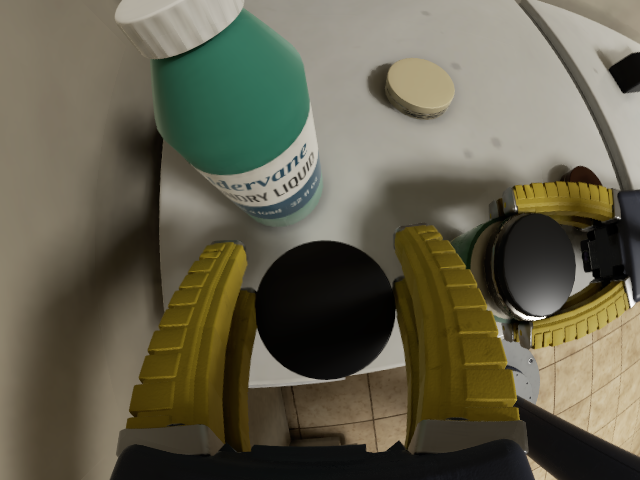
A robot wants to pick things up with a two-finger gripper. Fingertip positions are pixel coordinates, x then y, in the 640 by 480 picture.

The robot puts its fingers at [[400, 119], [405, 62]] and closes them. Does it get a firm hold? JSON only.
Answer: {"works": true}

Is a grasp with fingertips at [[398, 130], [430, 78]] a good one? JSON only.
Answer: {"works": false, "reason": "finger_hits_object"}

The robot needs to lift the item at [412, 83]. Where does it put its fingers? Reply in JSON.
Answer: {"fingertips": [[379, 78], [455, 107]]}

